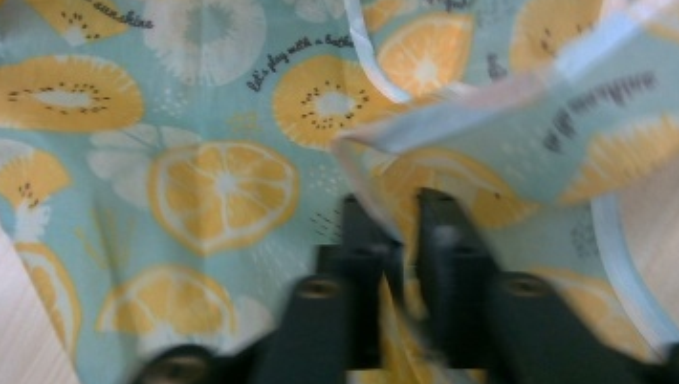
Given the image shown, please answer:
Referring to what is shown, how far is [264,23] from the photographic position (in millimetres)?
171

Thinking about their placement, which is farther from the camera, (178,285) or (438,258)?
(178,285)

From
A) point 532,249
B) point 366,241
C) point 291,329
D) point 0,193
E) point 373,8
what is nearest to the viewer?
point 291,329

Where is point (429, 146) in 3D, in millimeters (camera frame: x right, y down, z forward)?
(25, -13, 113)

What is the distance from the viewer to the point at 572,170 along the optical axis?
107 millimetres

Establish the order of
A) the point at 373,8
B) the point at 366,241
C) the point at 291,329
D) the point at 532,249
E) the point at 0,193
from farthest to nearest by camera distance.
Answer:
the point at 0,193
the point at 373,8
the point at 532,249
the point at 366,241
the point at 291,329

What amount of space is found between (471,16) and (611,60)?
7.0cm

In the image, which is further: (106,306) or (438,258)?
(106,306)

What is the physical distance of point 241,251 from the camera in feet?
0.536

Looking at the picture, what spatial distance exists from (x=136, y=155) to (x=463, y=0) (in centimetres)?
15.0

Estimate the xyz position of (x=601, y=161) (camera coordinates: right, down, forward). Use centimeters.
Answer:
(6.7, -0.8, 10.2)

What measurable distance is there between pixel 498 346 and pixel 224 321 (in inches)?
4.92

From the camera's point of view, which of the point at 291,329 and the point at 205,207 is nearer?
the point at 291,329

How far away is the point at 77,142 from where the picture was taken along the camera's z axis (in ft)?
0.613

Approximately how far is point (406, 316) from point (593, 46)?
0.078 metres

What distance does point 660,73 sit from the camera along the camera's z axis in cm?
9.3

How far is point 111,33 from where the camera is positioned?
18.8 centimetres

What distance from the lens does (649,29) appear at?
3.66 inches

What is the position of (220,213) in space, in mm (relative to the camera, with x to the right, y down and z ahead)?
(-47, 8, 169)

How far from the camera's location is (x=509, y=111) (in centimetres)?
10.1

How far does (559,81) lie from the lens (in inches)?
3.84

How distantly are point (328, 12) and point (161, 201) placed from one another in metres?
0.103

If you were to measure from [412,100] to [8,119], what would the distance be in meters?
0.177
